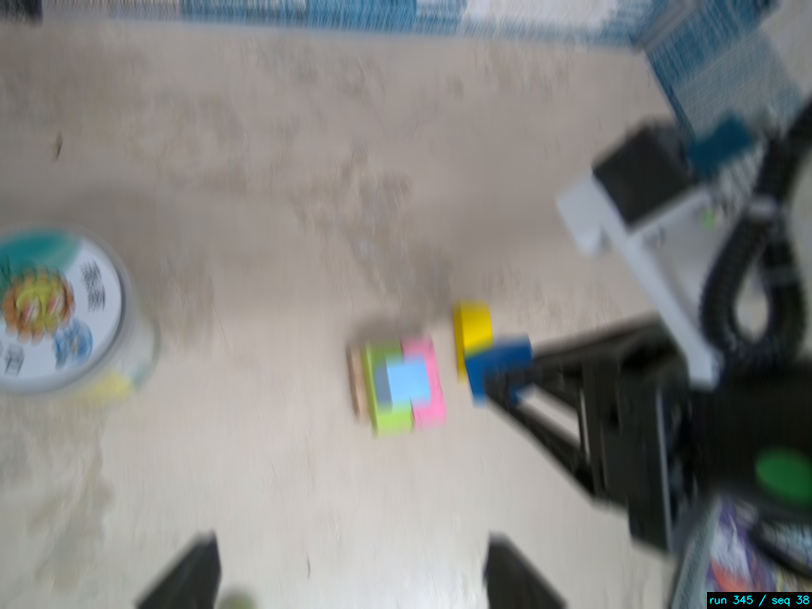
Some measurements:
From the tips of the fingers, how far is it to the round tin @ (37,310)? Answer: The round tin @ (37,310) lies roughly 19.3 cm from the fingertips.
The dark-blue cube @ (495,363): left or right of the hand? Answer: To line up with the dark-blue cube @ (495,363), the gripper must shift right.
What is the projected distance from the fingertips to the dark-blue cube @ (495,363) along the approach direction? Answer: The forward distance from the fingertips along the approach axis to the dark-blue cube @ (495,363) is 13.5 cm.
